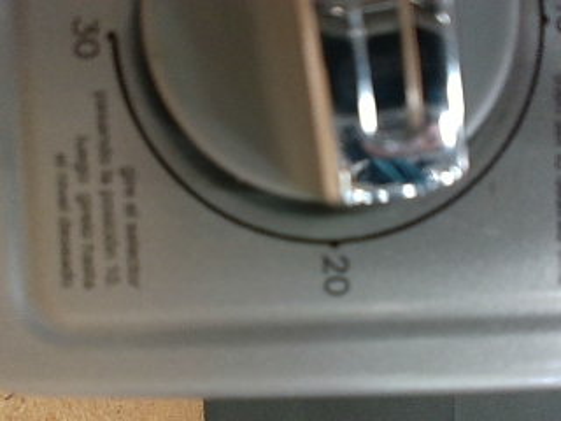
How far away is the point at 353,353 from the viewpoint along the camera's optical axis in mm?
56

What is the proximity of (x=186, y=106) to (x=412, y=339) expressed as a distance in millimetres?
33

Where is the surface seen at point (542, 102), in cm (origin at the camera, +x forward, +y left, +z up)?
(5.5, -2.6, 1.1)

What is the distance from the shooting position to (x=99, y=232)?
0.056 m

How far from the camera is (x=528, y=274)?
0.056 metres

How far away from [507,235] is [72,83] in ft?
0.155

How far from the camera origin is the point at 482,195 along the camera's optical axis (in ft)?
0.181

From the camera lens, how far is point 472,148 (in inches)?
2.17

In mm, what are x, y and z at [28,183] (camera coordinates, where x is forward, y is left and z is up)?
(56, 27, 3)

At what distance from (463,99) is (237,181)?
0.023 meters

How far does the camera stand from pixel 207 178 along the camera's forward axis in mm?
55

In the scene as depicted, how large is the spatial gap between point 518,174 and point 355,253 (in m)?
0.018

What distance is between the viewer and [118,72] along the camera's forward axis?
55mm

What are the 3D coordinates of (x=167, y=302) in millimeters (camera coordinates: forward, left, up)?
(56, 13, -10)

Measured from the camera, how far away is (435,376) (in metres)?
0.056

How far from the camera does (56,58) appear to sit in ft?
0.181

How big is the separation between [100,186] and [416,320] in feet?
0.116
